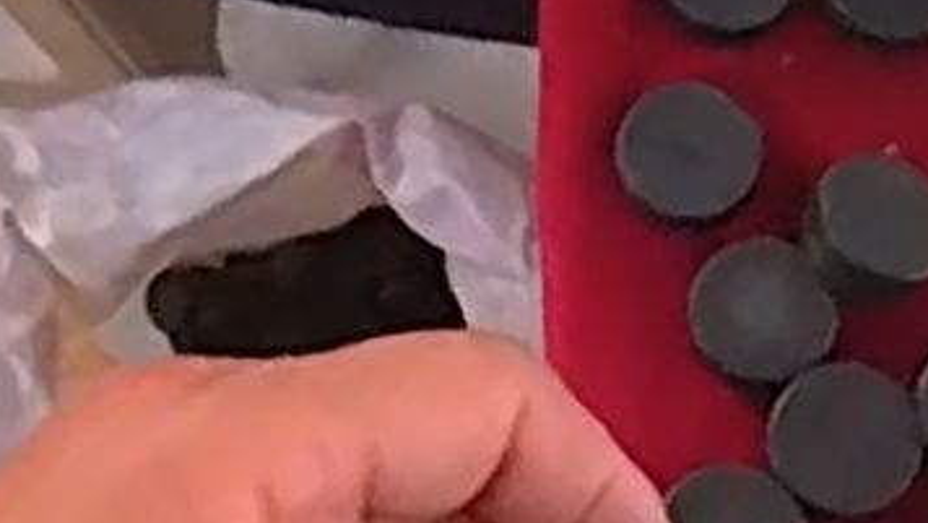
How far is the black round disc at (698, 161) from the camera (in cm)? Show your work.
Edge pixels: (613, 152), (765, 152)
Physical span ~ 3.5 cm
Apparent span = 765 - 613 = 152 px
Focal length ~ 1990 px
Depth = focal length * physical span / apparent span = 1990 * 3.5 / 152 = 45.8 cm
